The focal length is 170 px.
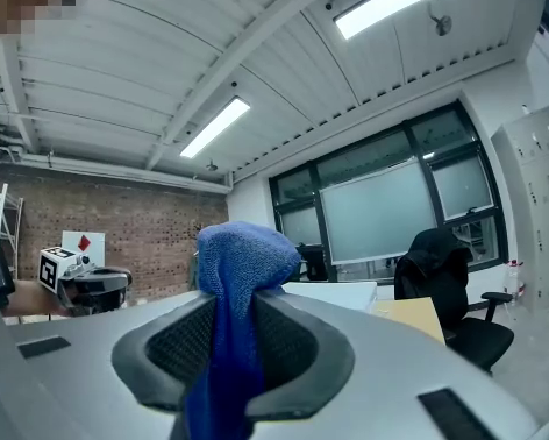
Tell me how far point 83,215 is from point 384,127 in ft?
15.85

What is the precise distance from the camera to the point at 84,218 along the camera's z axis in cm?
170.2

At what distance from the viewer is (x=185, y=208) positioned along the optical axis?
3.21m

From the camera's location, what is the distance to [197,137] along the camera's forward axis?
70.48 inches

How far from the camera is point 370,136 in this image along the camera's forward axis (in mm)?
2631

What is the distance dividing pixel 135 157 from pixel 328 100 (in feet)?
10.63

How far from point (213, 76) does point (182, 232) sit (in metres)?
2.73

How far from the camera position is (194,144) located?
1910 millimetres

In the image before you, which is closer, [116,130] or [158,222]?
[116,130]

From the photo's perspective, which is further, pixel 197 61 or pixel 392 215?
pixel 392 215

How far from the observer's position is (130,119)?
1532 millimetres

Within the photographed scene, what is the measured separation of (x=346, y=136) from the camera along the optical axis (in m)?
2.55

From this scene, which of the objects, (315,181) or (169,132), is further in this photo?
(315,181)

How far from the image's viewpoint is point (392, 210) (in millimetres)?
2507

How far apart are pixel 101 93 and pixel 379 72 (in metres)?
3.24

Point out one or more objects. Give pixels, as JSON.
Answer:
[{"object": "cloth", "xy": [232, 304]}]

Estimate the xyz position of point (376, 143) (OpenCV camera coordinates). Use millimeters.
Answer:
(1716, -1191, 2653)

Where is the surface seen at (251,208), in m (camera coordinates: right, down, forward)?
(-0.465, -0.227, 3.627)
